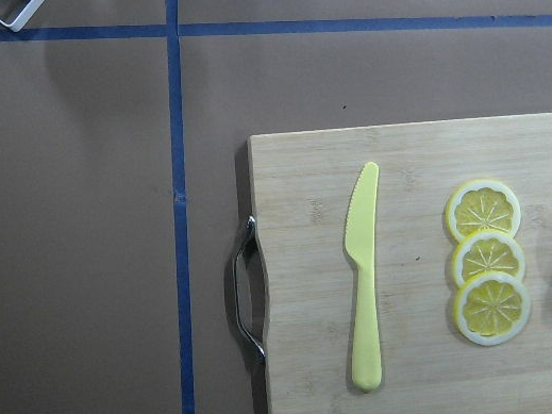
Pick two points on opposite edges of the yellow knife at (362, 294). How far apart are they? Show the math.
Real size: about 16.4 cm
Edges: (361, 173), (364, 390)
Size in the image = sqrt((364 - 361)^2 + (390 - 173)^2) = 217 px
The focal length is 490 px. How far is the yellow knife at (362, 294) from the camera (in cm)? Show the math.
Depth = focal length * real size / size in the image = 490 * 16.4 / 217 = 37.0 cm
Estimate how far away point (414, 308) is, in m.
0.383
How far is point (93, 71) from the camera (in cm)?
38.8
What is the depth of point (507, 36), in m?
0.410
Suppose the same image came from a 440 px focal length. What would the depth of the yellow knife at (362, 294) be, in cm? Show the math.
Depth = focal length * real size / size in the image = 440 * 16.4 / 217 = 33.3 cm
